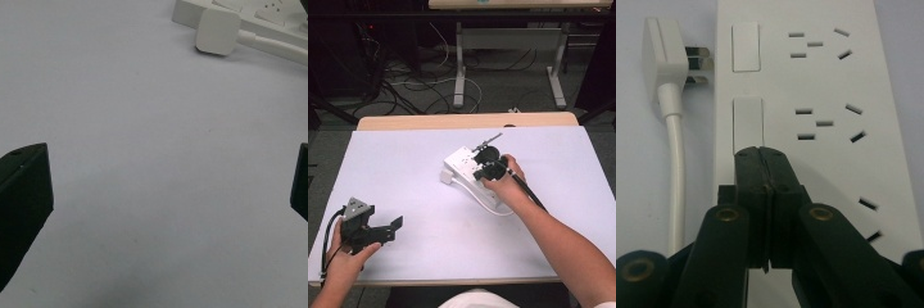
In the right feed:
Q1. What distance separates the long white plastic power strip at (822, 96) from the camera? Tell me briefly.
A1. I'd say 0.136 meters.

Q2. Which object has the greater depth, the surface at (620, 207) or the surface at (914, 59)? Tell me briefly.
A2. the surface at (914, 59)

Q3. From this vantage point, how far off is the surface at (629, 94)? Tell me briefly.
A3. Looks like 0.158 meters.

Q4. I'm wondering how far the surface at (831, 65) is from the long white plastic power strip at (822, 96). Tell me briefly.
A4. 0.018 meters or so.

Q5. Compute the norm of the vector from the surface at (914, 59) to the surface at (809, 259). Tell me briefly.
A5. 0.154 meters

Q6. From the camera, how far is the surface at (831, 65)? Tell me briefly.
A6. Depth: 0.141 meters.

Q7. Is the surface at (616, 211) at a shallower depth than the surface at (809, 259)? (yes/no)
A7. no

